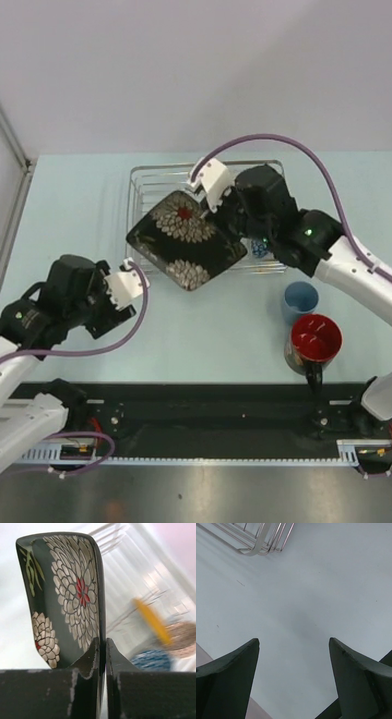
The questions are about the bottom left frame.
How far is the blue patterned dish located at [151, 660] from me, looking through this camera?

0.417 m

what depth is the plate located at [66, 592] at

0.196 m

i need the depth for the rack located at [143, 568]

0.500 m

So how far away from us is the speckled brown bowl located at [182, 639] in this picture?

0.407 m

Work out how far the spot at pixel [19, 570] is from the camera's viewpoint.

0.433 m

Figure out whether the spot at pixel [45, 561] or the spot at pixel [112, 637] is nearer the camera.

The spot at pixel [45, 561]

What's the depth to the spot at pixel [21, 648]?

0.389 m

